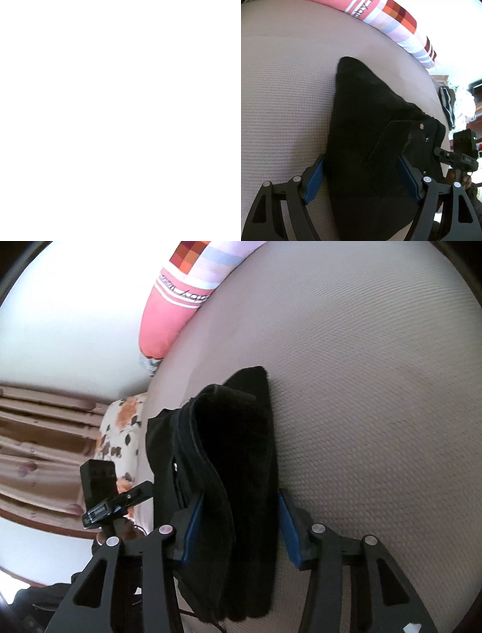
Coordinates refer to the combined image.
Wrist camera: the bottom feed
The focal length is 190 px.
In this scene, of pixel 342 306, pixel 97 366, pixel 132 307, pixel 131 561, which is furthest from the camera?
pixel 97 366

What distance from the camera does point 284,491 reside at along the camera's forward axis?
108mm

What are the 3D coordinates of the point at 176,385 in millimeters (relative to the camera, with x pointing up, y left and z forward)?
(126, 133, 362)

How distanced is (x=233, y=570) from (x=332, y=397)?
127 mm

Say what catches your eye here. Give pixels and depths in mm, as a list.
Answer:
- floral pillow (120, 428): 756 mm
- pants (241, 437): 115 mm

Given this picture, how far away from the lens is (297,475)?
4.40 inches

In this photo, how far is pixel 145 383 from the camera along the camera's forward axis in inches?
35.03

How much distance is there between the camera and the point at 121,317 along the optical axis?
433 mm

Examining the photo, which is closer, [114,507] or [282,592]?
[282,592]

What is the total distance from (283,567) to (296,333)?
6.89 inches

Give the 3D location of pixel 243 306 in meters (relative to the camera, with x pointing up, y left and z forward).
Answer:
(0.191, -0.005, 0.201)

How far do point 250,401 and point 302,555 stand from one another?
0.091 m

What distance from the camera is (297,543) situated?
2.78 inches

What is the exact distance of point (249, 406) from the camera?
11.3cm

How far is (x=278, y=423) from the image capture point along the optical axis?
0.430ft

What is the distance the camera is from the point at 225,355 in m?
0.212

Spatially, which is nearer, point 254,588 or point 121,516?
point 254,588

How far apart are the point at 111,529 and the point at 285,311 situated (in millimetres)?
383
